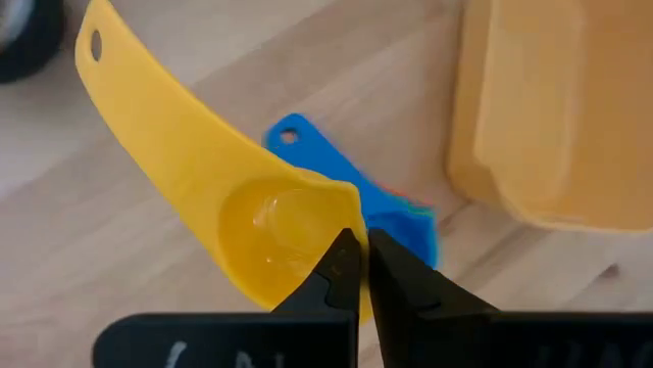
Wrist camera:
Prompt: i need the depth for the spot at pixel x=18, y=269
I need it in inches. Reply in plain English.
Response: The range from the camera to the spot at pixel x=18, y=269 is 8.1 inches.

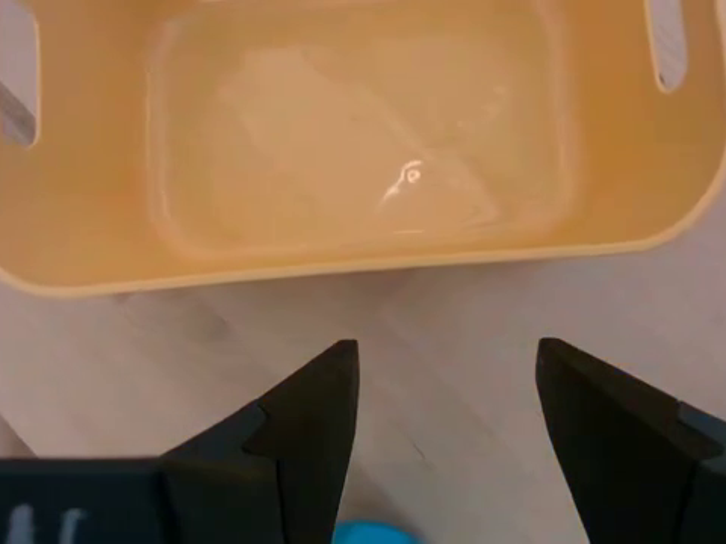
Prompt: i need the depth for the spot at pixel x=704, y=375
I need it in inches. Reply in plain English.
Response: The range from the camera to the spot at pixel x=704, y=375 is 7.5 inches.

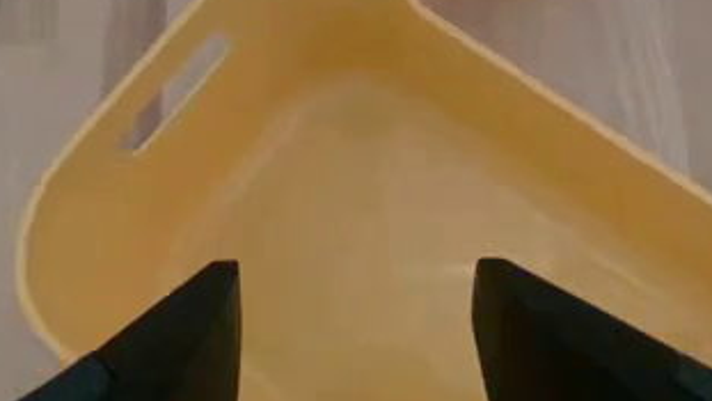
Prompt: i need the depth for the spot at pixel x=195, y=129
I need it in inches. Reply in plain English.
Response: The range from the camera to the spot at pixel x=195, y=129 is 9.1 inches.

